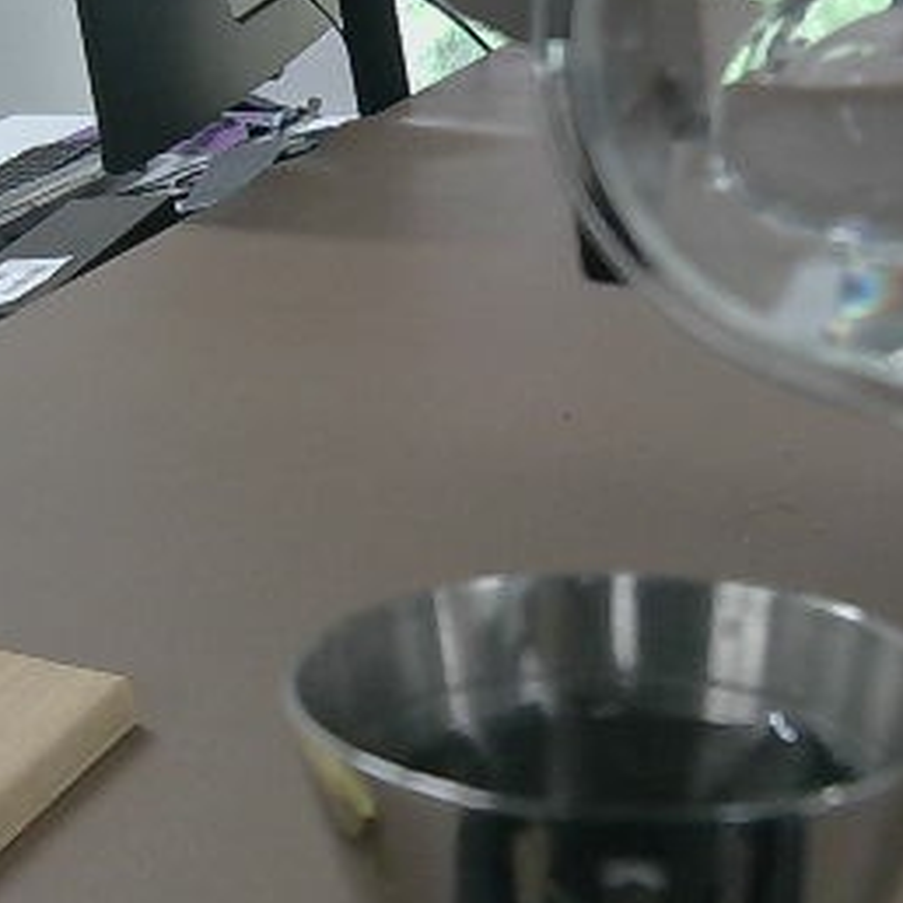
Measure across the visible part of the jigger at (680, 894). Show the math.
Physical size ≈ 3.5 cm
Opposite edges: (355, 894), (890, 894)
Size in pixels = 890 − 355 = 535 px
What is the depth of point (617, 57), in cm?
14.2
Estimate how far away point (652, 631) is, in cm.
13.6
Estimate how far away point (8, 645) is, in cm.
54.1
